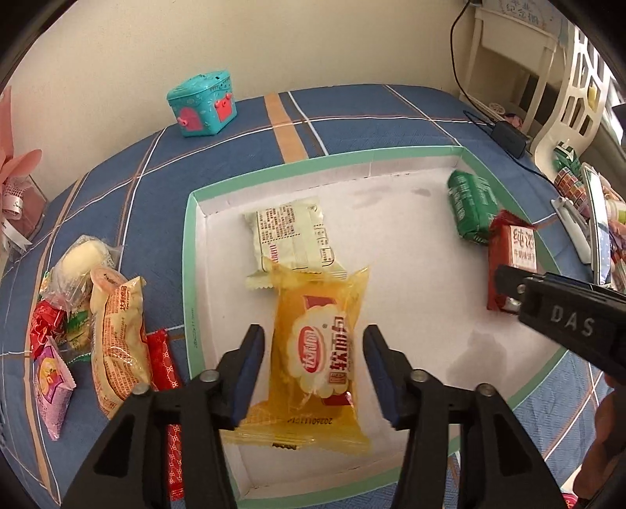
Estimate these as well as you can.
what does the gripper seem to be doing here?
picking up or sorting packaged snacks
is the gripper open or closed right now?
the gripper is open, with its two fingers apart.
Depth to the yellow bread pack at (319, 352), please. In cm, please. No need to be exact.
I'd say 10 cm.
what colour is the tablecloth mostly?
mostly blue, with some stripes
